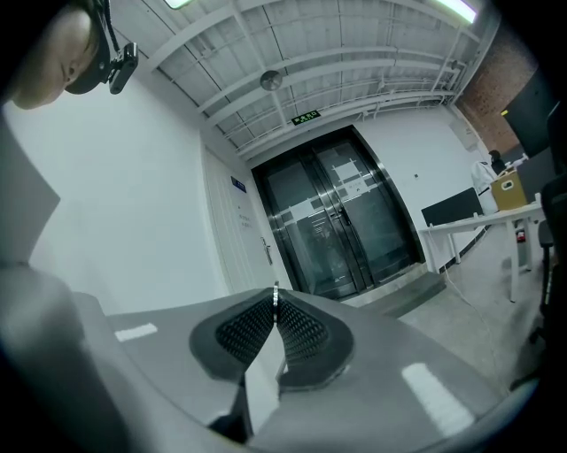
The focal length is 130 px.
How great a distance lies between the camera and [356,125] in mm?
1776

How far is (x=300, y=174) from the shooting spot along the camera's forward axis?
2.04 m

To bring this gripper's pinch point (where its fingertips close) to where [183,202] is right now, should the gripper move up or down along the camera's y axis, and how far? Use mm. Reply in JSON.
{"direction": "up", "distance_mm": 163}

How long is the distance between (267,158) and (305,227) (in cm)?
131.8

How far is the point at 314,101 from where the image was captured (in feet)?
4.70

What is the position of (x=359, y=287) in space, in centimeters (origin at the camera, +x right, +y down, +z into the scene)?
(107.5, 90.9, 158.9)

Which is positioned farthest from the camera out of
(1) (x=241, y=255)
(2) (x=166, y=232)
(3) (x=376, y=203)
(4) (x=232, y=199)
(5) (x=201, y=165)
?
(3) (x=376, y=203)

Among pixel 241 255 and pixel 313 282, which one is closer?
pixel 241 255

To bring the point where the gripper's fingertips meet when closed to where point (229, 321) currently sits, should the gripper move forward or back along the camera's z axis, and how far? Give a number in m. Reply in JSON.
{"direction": "back", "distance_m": 0.054}

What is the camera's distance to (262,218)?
1722 mm

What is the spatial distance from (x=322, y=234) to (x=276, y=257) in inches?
28.61

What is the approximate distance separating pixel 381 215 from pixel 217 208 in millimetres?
2036

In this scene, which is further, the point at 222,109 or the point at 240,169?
the point at 240,169

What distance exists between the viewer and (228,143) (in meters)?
1.59

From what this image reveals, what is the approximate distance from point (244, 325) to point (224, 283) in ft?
2.28

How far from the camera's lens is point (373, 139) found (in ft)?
5.50

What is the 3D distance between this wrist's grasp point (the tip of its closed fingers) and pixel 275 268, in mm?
1491

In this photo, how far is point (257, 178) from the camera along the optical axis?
2.14m

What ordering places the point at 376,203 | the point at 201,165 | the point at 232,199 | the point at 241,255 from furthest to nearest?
the point at 376,203, the point at 232,199, the point at 241,255, the point at 201,165

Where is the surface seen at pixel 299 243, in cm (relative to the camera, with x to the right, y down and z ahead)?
(25.0, 30.7, 190.8)

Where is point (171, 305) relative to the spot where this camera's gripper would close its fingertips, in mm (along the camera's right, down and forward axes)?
(-390, 247, 244)

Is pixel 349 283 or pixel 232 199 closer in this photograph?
pixel 232 199

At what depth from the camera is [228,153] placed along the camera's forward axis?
4.801ft

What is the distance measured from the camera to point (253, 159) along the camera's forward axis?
2.19 metres

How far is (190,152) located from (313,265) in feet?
6.15

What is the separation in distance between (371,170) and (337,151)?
2.012ft

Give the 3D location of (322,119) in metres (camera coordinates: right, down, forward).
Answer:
(0.594, -1.519, 1.634)
